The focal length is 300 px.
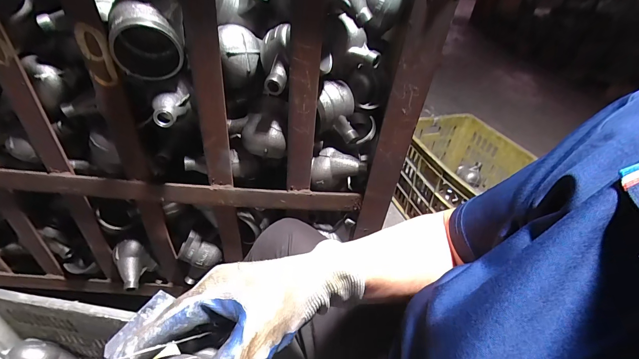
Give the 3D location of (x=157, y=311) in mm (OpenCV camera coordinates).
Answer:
(-280, 230, 526)

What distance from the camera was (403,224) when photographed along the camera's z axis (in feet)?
1.156

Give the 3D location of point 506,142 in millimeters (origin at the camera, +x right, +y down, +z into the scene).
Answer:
(666, -130, 1080)

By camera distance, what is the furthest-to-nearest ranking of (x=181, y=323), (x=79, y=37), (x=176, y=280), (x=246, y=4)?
(x=176, y=280), (x=246, y=4), (x=79, y=37), (x=181, y=323)

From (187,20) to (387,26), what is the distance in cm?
29.9

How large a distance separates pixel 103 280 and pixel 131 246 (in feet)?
0.534

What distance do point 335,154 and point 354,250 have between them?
24.4cm

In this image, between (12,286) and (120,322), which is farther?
(12,286)

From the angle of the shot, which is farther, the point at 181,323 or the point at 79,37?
the point at 79,37

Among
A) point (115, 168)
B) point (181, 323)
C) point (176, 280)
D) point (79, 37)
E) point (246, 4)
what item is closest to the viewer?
point (181, 323)

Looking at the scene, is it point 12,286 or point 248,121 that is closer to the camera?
point 248,121

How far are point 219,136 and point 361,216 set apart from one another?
277mm

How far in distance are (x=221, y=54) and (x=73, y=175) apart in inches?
13.03

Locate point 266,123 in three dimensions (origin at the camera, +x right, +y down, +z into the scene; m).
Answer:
(-0.079, -0.083, 0.451)

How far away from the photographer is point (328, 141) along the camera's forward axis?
1.677 feet

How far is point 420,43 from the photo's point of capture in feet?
1.212

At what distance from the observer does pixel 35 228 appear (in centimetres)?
61.3

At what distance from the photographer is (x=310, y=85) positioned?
0.415 metres

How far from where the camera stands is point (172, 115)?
0.389 meters

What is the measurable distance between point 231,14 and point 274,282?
1.287 ft

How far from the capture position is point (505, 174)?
3.680 feet

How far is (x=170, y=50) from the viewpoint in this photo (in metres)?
0.389

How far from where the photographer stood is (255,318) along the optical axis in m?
0.205
